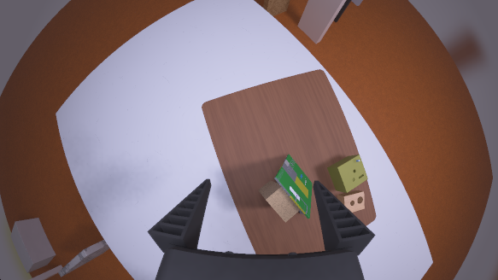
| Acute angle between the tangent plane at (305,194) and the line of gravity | 29° |
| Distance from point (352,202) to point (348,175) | 9 cm |
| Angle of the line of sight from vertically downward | 9° |
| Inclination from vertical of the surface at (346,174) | 89° |
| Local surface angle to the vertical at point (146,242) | 90° |
